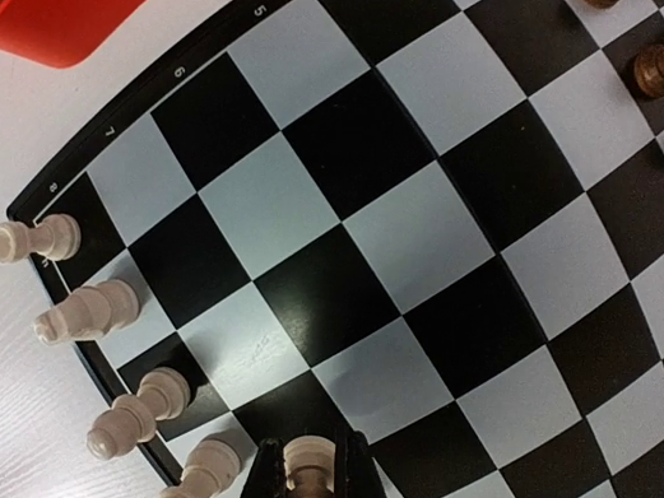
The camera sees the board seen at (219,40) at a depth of 0.122 metres.
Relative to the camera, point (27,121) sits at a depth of 0.151 metres.
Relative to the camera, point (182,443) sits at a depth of 0.138 metres.
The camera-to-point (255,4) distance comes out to 0.119 metres.
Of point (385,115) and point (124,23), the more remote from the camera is point (124,23).
